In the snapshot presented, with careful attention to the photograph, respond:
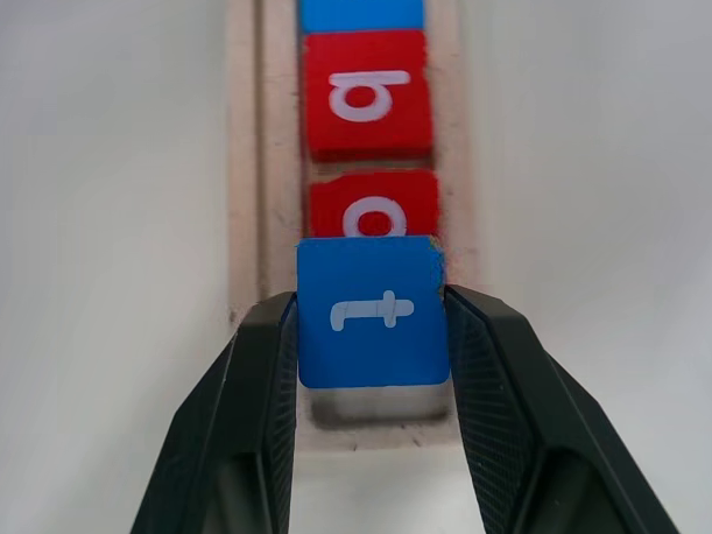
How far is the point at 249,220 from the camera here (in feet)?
0.357

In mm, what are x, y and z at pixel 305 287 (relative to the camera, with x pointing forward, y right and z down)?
(92, -10, 4)

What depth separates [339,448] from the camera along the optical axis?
4.08 inches

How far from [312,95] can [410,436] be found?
0.082m

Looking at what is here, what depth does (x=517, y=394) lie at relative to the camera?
63 millimetres

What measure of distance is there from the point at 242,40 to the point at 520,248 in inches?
3.39

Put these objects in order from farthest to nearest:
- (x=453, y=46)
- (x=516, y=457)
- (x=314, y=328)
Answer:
(x=453, y=46), (x=314, y=328), (x=516, y=457)

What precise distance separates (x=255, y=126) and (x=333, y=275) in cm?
4.5

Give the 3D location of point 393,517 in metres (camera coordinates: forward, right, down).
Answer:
(0.102, 0.008, 0.056)

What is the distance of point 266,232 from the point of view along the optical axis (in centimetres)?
10.9

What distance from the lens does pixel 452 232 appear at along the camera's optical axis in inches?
4.40

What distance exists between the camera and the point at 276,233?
10.9 cm

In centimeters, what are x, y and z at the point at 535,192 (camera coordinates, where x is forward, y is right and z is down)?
(11.3, 4.4, -1.8)

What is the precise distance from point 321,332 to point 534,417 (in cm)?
4.4

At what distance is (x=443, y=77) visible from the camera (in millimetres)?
115

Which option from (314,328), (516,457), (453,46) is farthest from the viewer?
(453,46)

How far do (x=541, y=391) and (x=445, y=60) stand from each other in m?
0.087

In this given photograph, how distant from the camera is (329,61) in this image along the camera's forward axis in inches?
4.23

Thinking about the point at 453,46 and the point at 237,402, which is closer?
the point at 237,402

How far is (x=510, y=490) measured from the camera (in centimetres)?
6.4

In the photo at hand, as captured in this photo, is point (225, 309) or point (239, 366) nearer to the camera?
point (239, 366)

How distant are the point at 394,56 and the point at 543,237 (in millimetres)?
56

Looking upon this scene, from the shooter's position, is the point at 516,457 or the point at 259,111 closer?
the point at 516,457
